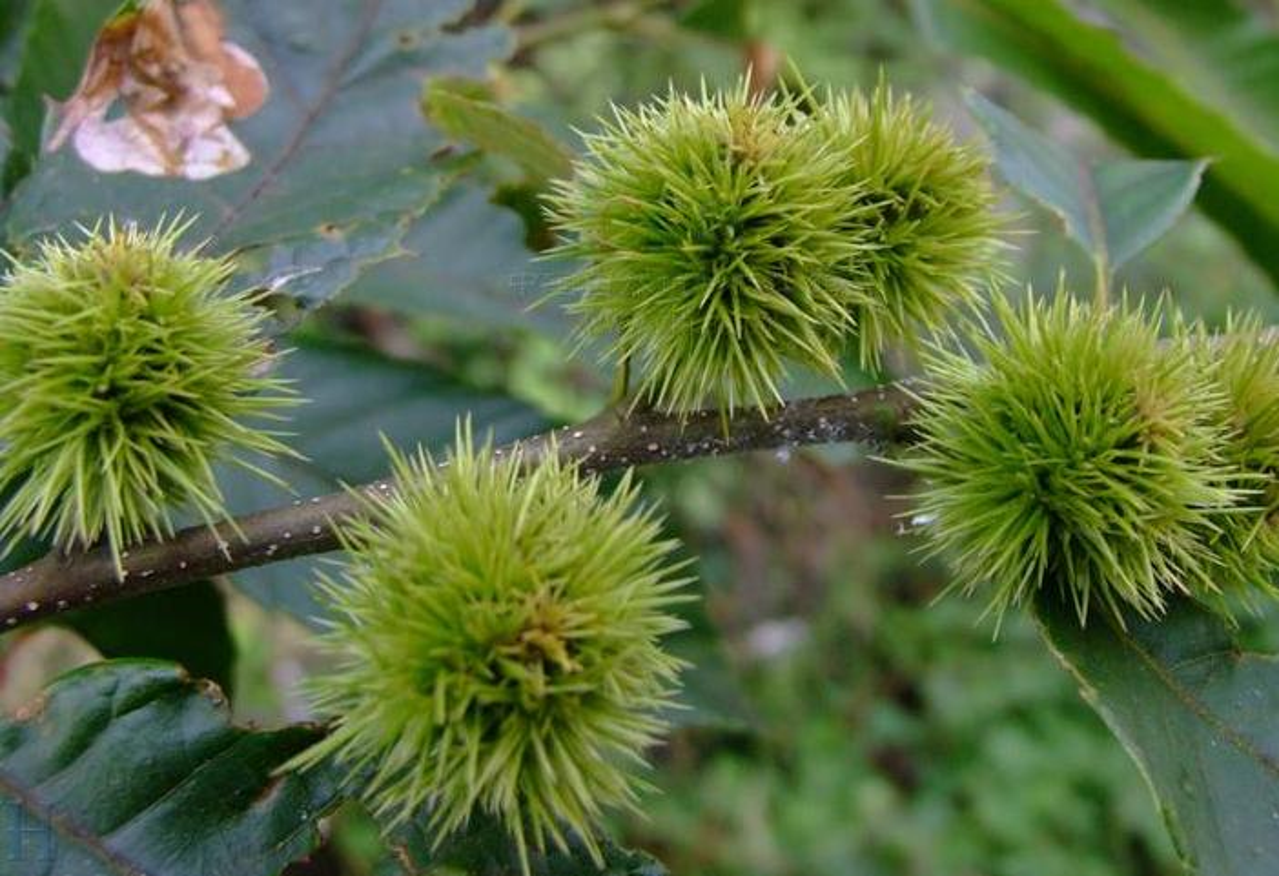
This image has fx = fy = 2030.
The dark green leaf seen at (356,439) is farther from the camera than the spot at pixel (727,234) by 6.9cm.
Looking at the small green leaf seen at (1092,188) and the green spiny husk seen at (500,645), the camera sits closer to the green spiny husk.
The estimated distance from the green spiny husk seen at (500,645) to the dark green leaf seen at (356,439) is 9.8cm.
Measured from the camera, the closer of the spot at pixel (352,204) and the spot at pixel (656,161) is the spot at pixel (656,161).
